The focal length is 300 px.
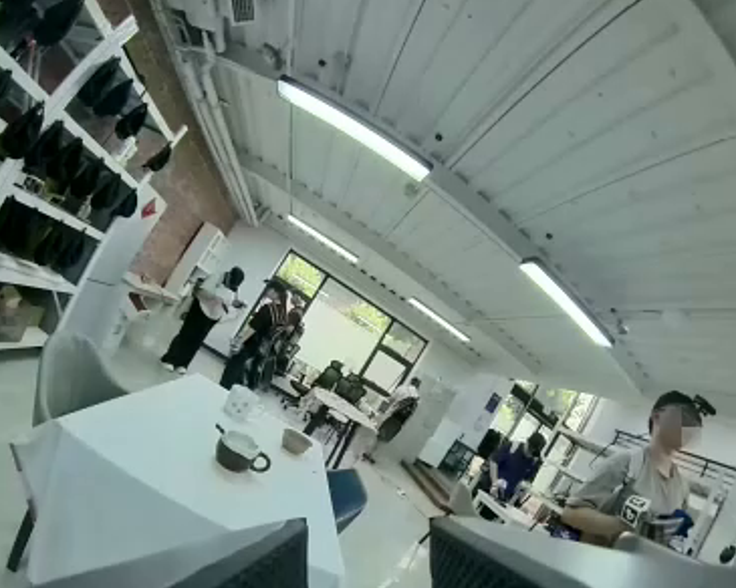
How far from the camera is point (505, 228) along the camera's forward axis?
260.6cm

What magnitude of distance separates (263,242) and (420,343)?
3.308 m

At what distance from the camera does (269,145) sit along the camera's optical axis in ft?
12.785

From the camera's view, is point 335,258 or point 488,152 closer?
point 488,152

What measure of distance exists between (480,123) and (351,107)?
1.075m

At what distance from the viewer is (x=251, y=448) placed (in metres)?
0.634

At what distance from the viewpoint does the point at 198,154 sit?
3661mm

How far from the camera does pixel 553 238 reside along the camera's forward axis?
2.455 metres

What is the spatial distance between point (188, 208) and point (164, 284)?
129.7cm

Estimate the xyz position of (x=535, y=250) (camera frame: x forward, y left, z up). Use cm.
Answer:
(266.4, -152.0, 44.9)

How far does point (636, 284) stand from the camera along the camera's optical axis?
84.13 inches

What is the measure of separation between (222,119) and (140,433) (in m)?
3.476

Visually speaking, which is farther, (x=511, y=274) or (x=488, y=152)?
(x=511, y=274)

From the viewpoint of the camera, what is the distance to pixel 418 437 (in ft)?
15.293

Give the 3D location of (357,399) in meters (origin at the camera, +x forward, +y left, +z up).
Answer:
(4.641, 0.164, -1.678)

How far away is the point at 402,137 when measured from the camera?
253.9cm

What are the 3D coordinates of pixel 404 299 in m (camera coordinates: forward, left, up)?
(5.093, -0.600, -0.074)

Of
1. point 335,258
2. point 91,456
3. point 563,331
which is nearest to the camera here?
point 91,456

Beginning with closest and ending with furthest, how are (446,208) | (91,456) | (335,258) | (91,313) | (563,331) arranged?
(91,456)
(91,313)
(446,208)
(563,331)
(335,258)

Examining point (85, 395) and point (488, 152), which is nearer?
point (85, 395)

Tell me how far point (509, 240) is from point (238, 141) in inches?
152.39

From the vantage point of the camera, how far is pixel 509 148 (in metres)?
2.029

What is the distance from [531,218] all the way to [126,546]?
2998 mm
